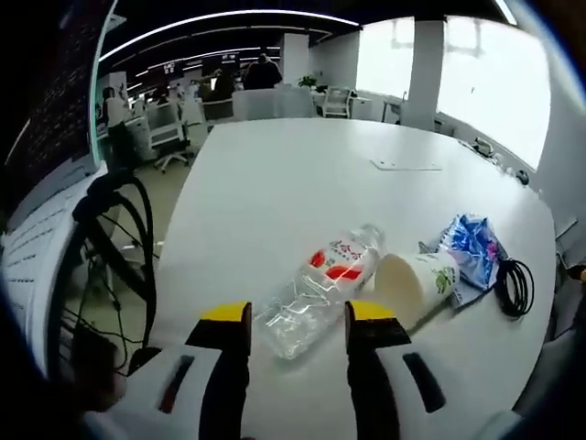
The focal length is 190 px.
<question>The white worktop at pixel <302, 182> or the point at <416, 174>: which one is farther away from the camera?
(A) the point at <416, 174> (B) the white worktop at pixel <302, 182></question>
<answer>(A)</answer>
<question>what is distance of the point at <235, 64> to the camera
(A) 0.992 m (B) 2.176 m (C) 1.469 m (D) 0.670 m</question>
<answer>(B)</answer>
<question>Report the depth value at the point at <319, 360>.
(A) 0.135 m (B) 0.296 m</question>
<answer>(A)</answer>
